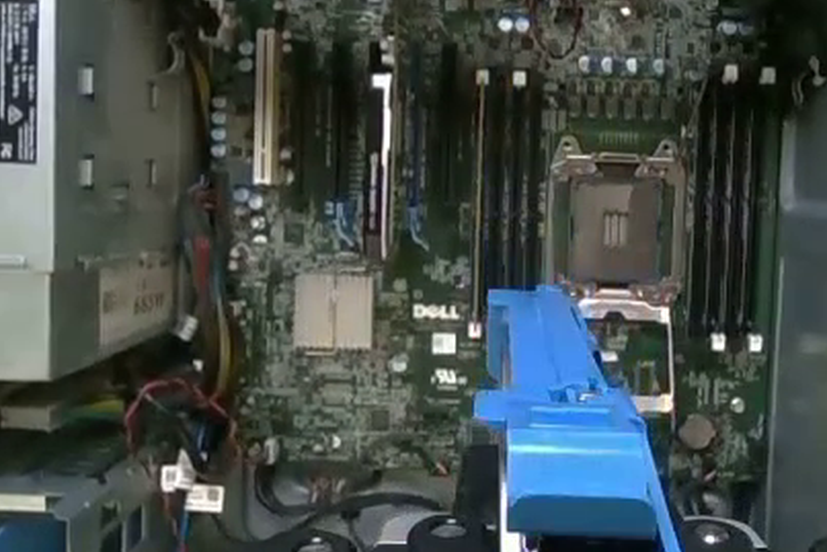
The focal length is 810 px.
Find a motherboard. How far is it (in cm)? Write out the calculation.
Pixel: (436, 138)
Edges: (228, 223), (774, 209)
Apparent span = sqrt((774 - 228)^2 + (223 - 209)^2) = 546 px
Actual span: about 31.0 cm
Distance from the camera = focal length * actual span / apparent span = 810 * 31.0 / 546 = 46.0 cm
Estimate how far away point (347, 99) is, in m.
0.45
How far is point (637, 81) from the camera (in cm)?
45.2
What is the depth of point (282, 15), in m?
0.45
